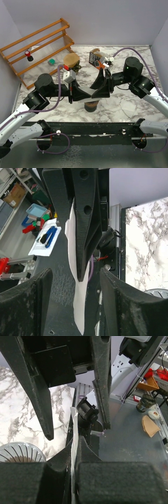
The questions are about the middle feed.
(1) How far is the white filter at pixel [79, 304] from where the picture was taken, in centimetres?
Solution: 15 cm.
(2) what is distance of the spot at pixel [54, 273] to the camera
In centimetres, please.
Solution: 69 cm.
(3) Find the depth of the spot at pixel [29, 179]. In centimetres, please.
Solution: 232 cm.
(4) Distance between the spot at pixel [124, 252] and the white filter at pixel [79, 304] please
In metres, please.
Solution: 0.46 m.
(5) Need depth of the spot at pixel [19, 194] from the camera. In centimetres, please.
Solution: 222 cm.
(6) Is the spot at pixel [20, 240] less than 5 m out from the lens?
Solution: Yes.
